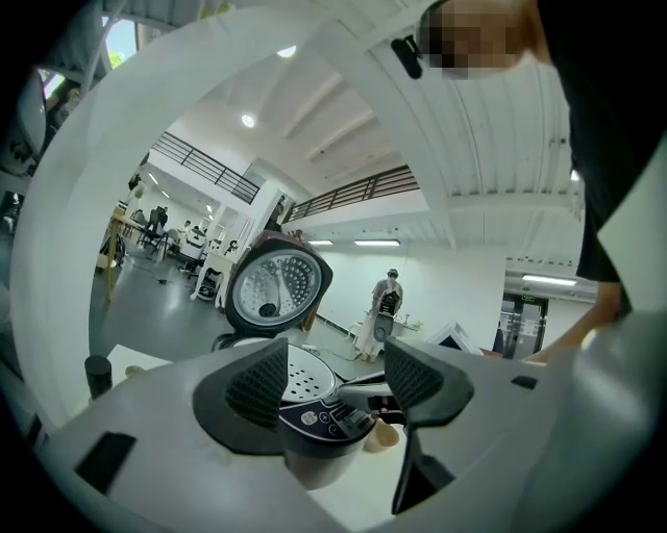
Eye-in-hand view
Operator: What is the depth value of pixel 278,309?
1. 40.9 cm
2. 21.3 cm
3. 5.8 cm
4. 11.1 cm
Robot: 1
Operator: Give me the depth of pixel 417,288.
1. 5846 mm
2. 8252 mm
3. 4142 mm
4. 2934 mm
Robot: 4
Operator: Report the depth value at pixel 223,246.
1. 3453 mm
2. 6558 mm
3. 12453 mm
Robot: 1
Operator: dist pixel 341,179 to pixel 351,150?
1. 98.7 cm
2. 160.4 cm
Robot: 2
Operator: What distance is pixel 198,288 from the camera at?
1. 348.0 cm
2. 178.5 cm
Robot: 2
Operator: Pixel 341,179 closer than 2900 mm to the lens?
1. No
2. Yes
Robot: 1
